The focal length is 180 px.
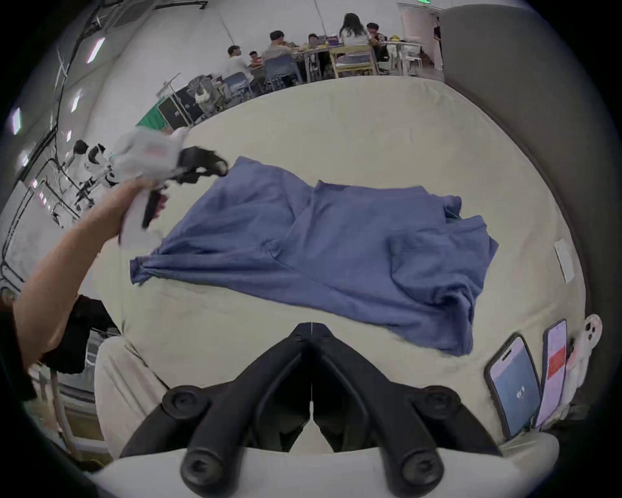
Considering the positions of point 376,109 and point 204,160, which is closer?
point 204,160

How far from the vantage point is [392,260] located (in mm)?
222

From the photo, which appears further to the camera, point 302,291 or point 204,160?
point 204,160

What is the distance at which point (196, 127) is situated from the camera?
1117mm

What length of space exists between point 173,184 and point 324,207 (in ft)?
2.059

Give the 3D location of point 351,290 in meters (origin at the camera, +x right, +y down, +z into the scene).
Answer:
(0.048, 0.049, 0.213)

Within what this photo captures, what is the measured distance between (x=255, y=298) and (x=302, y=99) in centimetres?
81.6

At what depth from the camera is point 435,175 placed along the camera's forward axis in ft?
0.859

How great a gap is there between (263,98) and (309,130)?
0.830m

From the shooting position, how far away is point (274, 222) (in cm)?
29.2

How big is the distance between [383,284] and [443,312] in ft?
0.285

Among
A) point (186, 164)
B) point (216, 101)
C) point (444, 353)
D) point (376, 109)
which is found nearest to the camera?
point (444, 353)

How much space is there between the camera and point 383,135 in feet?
1.159

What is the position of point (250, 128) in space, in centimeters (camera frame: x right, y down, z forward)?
(-22.8, -45.7, 57.7)

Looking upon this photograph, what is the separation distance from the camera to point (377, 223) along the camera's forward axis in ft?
0.814

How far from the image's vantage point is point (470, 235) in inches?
7.60

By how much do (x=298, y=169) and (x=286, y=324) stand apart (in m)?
0.293

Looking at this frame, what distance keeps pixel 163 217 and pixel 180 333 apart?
39.6 cm

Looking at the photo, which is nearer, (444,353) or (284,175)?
(444,353)

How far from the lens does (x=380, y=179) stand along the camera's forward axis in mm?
289

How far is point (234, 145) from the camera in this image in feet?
1.746

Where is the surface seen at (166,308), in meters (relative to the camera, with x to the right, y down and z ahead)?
(-0.287, 0.118, 0.280)

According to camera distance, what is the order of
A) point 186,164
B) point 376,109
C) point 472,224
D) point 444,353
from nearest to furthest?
point 444,353 → point 472,224 → point 186,164 → point 376,109
